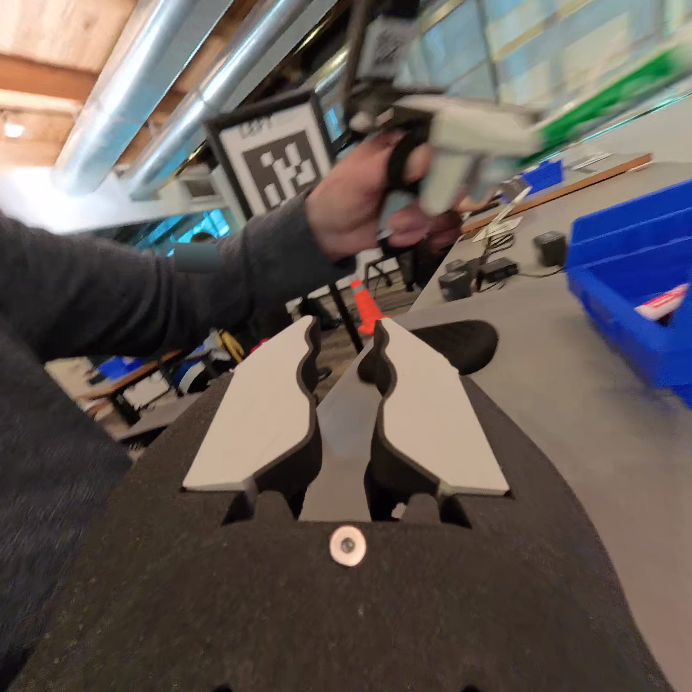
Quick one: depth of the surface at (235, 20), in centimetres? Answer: ~302.9 centimetres.
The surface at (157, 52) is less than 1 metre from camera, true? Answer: No.
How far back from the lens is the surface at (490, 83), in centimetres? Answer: ~372.8 centimetres.
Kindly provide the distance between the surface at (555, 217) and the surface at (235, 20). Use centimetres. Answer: ~403.6 centimetres.
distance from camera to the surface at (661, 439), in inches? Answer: ~7.0 inches.
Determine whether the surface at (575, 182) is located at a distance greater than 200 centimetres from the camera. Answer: No.
